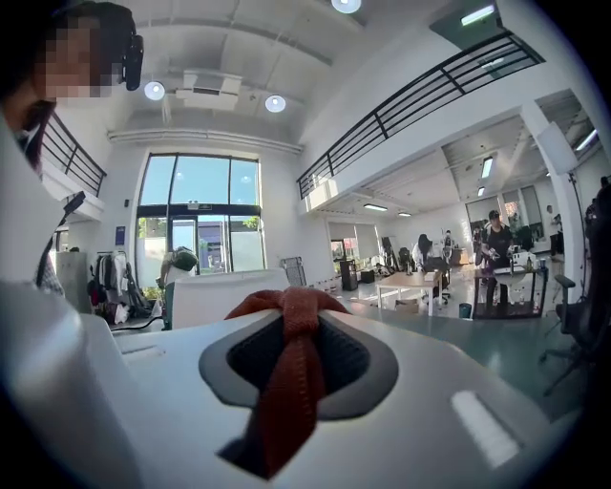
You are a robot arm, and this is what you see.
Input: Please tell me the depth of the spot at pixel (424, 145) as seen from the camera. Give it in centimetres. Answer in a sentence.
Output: The spot at pixel (424, 145) sits 139.4 centimetres from the camera.
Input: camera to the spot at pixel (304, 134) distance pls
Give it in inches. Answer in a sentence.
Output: The z-distance from the camera to the spot at pixel (304, 134) is 149.1 inches.
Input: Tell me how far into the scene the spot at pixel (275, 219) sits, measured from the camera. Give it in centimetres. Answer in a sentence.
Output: In this image, the depth of the spot at pixel (275, 219) is roughly 401.7 centimetres.
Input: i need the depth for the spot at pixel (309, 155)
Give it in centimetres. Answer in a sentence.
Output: The spot at pixel (309, 155) is at a depth of 394.3 centimetres.
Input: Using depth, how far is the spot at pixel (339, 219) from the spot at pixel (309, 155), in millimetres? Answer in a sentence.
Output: Going straight from the spot at pixel (339, 219) to the spot at pixel (309, 155) covers 2416 millimetres.
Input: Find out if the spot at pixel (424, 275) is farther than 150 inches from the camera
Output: nope
